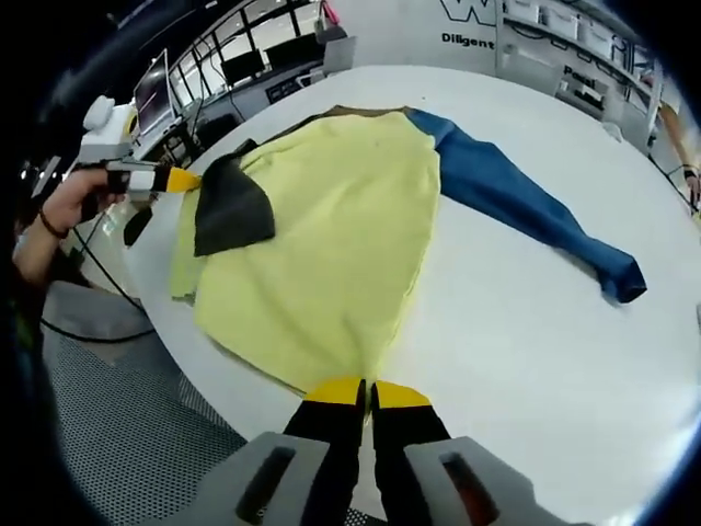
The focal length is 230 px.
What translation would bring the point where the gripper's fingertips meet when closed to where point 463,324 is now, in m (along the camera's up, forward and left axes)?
(0.022, 0.013, -0.055)

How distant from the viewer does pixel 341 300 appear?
0.489ft

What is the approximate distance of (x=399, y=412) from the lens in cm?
7.9

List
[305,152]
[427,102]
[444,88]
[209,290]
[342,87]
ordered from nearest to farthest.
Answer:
[209,290] < [305,152] < [427,102] < [444,88] < [342,87]

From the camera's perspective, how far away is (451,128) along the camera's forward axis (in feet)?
0.885

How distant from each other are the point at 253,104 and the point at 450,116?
7.038ft

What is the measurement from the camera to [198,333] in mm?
163

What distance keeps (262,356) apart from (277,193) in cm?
16.6

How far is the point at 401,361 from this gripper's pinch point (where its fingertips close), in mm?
14

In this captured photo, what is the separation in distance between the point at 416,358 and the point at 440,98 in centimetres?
51.5

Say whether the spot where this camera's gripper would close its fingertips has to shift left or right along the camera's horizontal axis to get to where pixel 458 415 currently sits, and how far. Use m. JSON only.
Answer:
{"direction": "right", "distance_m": 0.045}

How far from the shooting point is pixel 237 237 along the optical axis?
0.610 feet

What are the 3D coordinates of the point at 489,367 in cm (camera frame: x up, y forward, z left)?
(-5.9, 12.4, -7.9)

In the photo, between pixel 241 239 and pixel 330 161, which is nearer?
pixel 241 239

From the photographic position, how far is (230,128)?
178.4 centimetres

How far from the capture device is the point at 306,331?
0.141 metres

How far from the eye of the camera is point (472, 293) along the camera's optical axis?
0.496ft

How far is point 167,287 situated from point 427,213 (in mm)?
296

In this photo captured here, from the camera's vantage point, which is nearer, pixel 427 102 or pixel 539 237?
pixel 539 237

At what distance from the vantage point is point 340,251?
170 millimetres

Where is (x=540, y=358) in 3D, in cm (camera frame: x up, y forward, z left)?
(-5.8, 11.7, -12.1)

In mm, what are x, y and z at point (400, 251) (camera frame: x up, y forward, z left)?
(17, 164, -26)

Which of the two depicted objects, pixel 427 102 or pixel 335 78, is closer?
pixel 427 102

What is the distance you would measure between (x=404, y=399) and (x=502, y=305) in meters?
0.103

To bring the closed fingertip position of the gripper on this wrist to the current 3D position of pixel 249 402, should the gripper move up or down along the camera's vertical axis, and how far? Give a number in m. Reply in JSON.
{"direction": "down", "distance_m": 0.035}

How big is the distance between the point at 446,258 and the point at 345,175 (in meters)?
0.126

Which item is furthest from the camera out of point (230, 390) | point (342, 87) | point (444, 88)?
point (342, 87)
